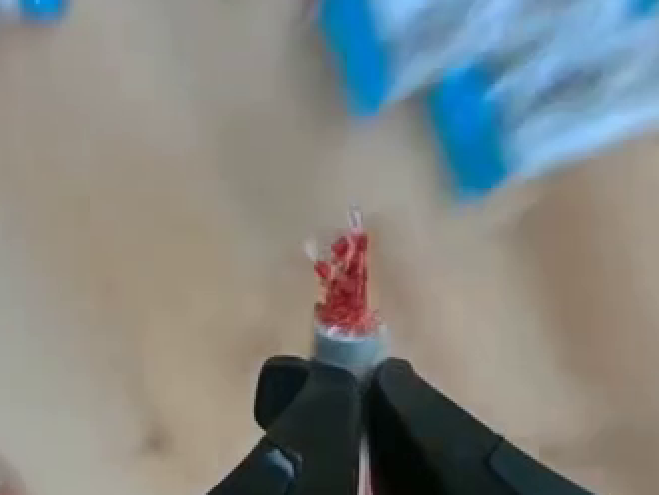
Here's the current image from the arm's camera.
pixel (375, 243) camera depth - 190 mm.
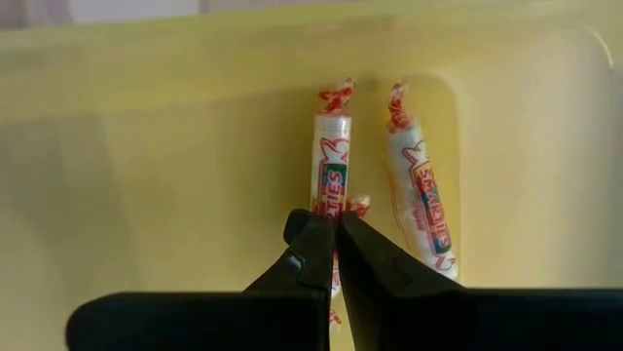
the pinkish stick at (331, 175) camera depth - 101 mm.
